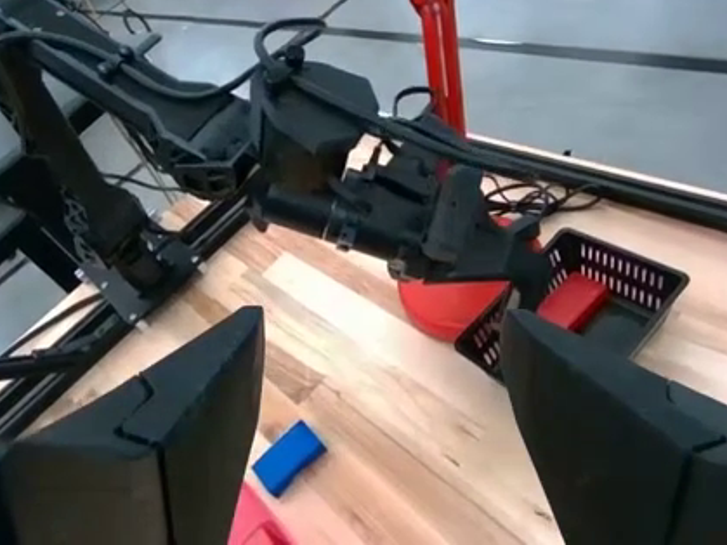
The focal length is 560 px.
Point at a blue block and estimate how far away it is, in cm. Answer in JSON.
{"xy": [299, 448], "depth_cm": 50.5}
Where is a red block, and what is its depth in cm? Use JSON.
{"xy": [580, 295], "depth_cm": 49.2}
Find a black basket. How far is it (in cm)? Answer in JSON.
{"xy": [646, 285], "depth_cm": 46.5}
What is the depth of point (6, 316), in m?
2.546
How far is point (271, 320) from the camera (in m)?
0.651
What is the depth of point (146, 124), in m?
0.405
